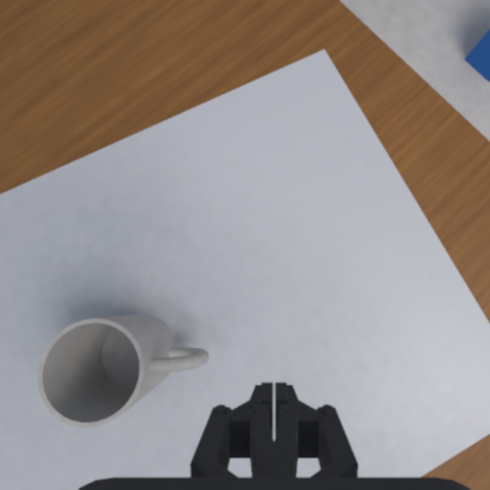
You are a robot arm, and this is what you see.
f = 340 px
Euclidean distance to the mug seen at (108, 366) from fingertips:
8.4 inches
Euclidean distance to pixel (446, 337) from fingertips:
9.3 inches
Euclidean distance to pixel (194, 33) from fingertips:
15.1 inches
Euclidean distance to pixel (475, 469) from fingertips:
10.7 inches
